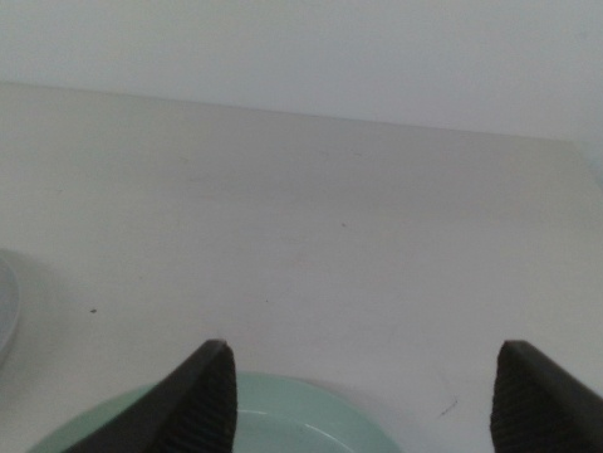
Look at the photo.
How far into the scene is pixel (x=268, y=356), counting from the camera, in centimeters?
around 32.7 cm
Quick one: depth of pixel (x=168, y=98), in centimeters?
around 65.2 cm
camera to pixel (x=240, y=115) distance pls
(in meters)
around 0.625 m
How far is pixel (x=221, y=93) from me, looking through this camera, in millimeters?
around 640 mm
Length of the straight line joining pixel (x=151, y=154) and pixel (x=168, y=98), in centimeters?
around 13.8 cm
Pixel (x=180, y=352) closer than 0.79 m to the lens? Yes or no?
yes
